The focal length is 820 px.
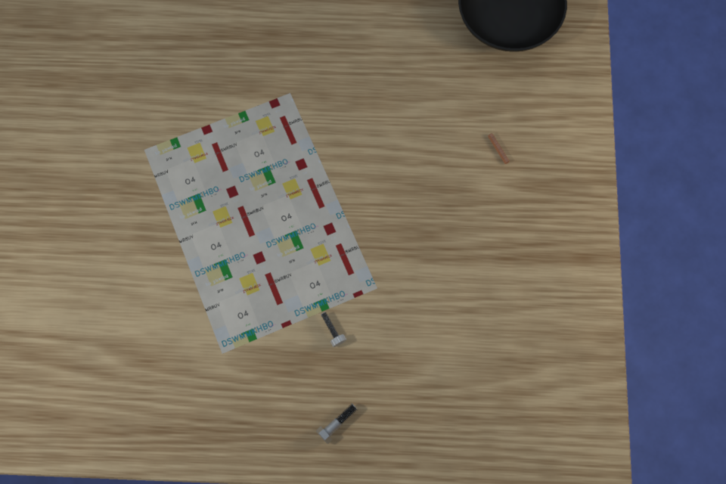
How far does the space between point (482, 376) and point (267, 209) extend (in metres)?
0.35

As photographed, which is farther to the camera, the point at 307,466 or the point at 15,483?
the point at 15,483

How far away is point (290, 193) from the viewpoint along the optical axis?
1.08 m

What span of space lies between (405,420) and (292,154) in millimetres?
376

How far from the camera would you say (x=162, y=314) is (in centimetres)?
103.1

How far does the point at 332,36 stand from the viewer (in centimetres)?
114.1

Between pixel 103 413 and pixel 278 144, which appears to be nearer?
pixel 103 413

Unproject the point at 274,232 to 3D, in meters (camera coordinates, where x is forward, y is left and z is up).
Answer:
(1.061, 0.115, 0.012)

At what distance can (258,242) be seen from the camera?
1.06 m

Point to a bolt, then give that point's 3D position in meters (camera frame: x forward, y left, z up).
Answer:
(333, 332), at (1.012, 0.036, -0.111)

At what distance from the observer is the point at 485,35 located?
1132 mm

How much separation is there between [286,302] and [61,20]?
0.52m

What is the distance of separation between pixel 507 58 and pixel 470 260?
0.29 meters

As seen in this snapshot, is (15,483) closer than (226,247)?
No

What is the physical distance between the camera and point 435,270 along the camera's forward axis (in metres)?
1.05

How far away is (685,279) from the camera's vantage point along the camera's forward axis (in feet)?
6.09

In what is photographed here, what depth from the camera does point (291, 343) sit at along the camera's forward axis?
1.02 m

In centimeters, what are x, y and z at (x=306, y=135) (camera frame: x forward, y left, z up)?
(109.9, 7.5, 14.2)
